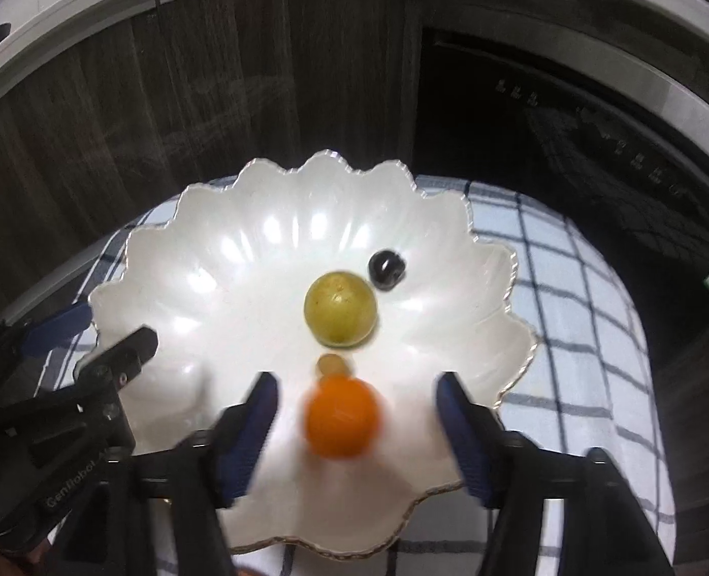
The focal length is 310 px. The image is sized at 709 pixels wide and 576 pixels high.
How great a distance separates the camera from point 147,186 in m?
0.39

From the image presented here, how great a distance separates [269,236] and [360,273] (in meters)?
0.09

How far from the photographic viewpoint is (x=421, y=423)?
0.548ft

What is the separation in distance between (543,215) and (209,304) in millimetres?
354

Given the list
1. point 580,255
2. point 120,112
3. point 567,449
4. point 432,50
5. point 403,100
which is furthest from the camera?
point 403,100

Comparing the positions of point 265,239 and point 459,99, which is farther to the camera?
point 459,99

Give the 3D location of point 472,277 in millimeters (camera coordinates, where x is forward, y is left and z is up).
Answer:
(201, -79, 7)

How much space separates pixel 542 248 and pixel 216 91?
460mm

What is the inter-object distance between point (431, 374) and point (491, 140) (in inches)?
15.71

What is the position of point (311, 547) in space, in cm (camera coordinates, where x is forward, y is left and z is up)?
(9.1, 1.7, -10.1)

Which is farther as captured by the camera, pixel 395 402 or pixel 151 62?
pixel 151 62

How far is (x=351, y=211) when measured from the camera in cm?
26.2

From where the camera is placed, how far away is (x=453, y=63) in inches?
15.14

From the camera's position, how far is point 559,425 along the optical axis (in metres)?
0.17

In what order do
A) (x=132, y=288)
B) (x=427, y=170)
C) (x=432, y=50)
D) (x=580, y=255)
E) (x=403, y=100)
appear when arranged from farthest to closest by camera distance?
(x=427, y=170), (x=403, y=100), (x=432, y=50), (x=580, y=255), (x=132, y=288)

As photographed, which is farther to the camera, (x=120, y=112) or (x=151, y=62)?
(x=120, y=112)

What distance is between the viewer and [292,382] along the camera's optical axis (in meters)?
0.20

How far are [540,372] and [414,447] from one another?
114 millimetres

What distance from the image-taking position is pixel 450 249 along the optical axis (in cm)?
21.9

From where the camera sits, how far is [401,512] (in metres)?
0.10

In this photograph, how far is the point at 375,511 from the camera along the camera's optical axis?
0.11m

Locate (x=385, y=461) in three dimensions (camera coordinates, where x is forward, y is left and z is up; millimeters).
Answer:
(154, -17, -96)

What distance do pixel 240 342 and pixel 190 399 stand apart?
2.24 inches
